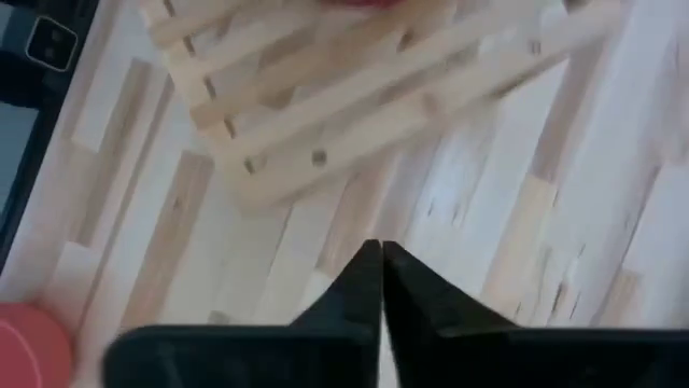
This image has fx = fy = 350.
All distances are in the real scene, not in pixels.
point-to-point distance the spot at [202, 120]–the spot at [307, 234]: 20 centimetres
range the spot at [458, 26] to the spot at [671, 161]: 34 centimetres
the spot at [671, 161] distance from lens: 38 centimetres
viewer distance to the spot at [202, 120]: 21 centimetres
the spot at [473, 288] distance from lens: 38 centimetres
